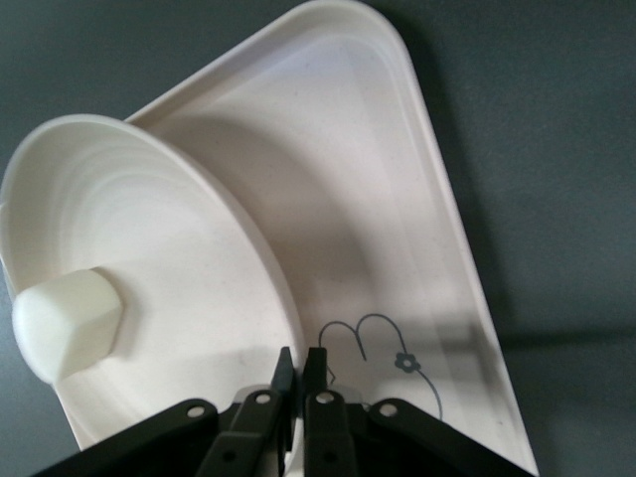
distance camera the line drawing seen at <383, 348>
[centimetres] The camera is 16.5 centimetres from the line drawing seen at <383, 348>.
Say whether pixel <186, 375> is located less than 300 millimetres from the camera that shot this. Yes
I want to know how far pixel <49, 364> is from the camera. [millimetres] It's roughly 195 millimetres from the lens.
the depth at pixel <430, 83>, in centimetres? It's about 13.7 centimetres away.
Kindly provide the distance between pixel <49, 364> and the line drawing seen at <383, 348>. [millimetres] 169 millimetres
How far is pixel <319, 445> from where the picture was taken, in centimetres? I'd say 8.9 centimetres.
